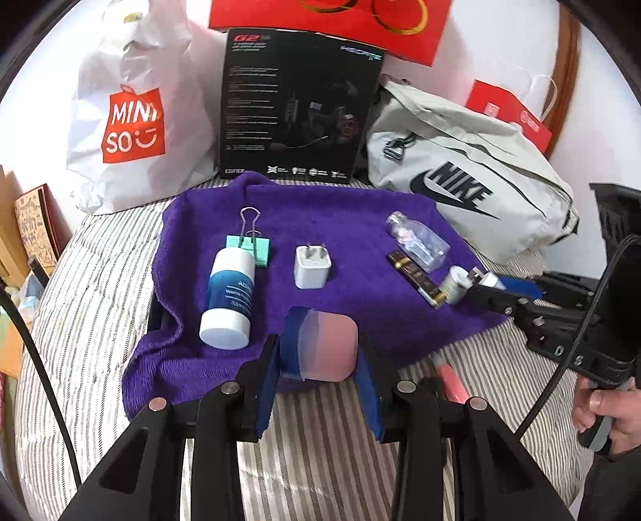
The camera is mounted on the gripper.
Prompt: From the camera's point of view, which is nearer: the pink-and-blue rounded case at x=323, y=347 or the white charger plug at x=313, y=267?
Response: Going with the pink-and-blue rounded case.

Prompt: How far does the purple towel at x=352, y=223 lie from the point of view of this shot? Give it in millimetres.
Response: It's 302 millimetres away.

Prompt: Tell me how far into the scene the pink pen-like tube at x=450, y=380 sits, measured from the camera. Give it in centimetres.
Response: About 17.4 centimetres from the camera.

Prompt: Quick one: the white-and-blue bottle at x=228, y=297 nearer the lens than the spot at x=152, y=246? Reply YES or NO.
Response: YES.

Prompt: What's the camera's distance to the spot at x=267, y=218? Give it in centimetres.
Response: Depth: 27.6 centimetres.

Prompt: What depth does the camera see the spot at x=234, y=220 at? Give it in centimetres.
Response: The spot at x=234, y=220 sits about 26.2 centimetres away.

